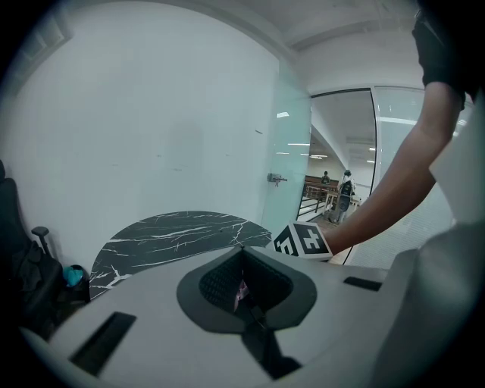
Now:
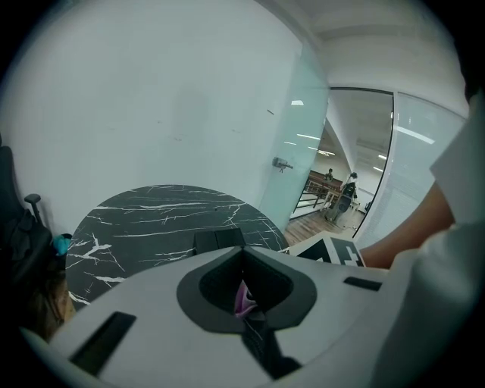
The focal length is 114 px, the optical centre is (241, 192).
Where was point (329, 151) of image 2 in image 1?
[321, 154]
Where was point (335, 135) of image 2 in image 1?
[323, 138]
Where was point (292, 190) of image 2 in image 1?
[292, 199]
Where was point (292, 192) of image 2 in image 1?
[292, 202]
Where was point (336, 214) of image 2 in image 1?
[339, 214]
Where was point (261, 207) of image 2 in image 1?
[262, 222]
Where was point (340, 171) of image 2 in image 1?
[335, 171]
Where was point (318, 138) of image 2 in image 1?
[308, 144]
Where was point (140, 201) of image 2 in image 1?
[150, 231]
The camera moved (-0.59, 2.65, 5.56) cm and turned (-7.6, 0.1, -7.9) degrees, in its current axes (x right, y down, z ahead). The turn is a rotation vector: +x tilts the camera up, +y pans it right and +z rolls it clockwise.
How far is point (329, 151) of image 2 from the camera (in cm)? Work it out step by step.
In image 1: (321, 154)
Lens distortion: too large to triangulate
Depth ≈ 339.0 cm
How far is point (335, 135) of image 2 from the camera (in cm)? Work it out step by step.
In image 1: (323, 138)
Lens distortion: too large to triangulate
Depth ≈ 199.2 cm
